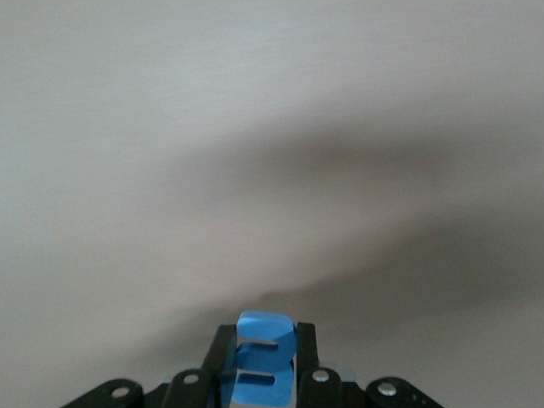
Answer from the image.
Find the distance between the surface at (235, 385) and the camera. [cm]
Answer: ~14.4 centimetres
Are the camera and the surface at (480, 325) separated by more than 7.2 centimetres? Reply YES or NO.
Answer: YES
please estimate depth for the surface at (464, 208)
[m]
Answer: ~0.166 metres
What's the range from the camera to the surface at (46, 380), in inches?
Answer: ~8.3 inches
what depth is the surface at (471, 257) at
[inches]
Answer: ~6.7 inches
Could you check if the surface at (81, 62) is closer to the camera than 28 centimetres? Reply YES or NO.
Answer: YES
